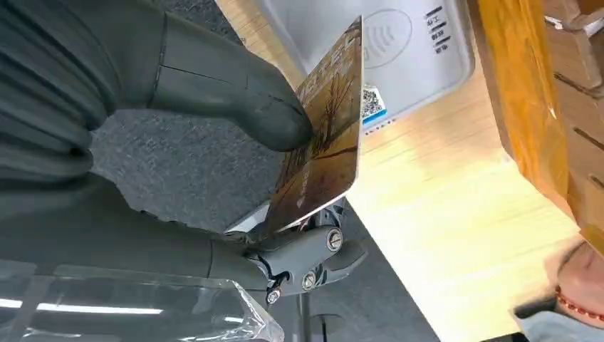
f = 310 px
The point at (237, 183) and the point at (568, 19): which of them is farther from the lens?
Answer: The point at (237, 183).
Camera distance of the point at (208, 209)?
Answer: Approximately 1.181 m.
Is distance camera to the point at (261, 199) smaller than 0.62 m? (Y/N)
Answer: N.
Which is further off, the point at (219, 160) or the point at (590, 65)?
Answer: The point at (219, 160).
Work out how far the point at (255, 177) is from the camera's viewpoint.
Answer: Approximately 1.091 m.
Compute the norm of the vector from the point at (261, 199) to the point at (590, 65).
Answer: Approximately 1.086 m.
